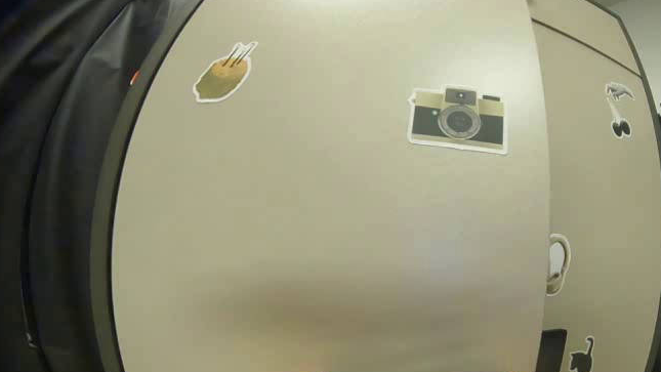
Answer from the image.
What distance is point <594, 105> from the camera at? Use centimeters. 22.4 centimeters
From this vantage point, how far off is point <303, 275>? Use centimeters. 12.8 centimeters
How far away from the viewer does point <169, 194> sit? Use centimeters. 14.6 centimeters
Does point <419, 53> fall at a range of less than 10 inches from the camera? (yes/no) yes
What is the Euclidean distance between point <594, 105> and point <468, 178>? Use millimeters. 220 millimeters
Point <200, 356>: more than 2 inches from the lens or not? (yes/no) yes
